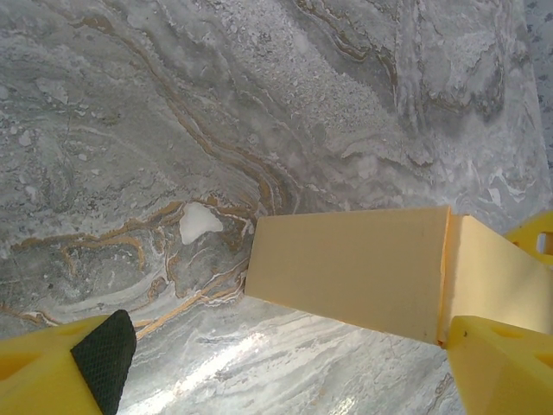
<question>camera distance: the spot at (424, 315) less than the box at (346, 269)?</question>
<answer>yes</answer>
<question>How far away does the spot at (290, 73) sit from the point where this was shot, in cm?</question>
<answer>19.8 centimetres</answer>
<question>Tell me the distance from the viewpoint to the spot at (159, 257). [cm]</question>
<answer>14.6 centimetres</answer>
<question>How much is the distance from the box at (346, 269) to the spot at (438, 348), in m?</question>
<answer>0.220 metres</answer>
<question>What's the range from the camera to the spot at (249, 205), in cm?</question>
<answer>17.6 centimetres</answer>
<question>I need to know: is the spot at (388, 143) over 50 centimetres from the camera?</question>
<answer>no</answer>
